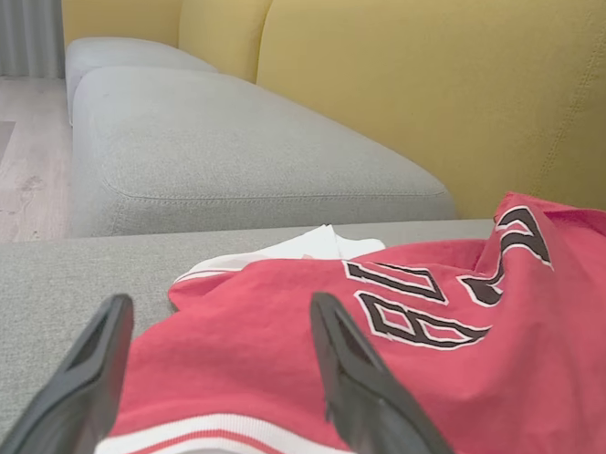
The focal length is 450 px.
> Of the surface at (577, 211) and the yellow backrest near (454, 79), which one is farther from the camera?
the yellow backrest near (454, 79)
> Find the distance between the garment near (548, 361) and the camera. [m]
0.207 meters
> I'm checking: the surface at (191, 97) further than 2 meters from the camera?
no
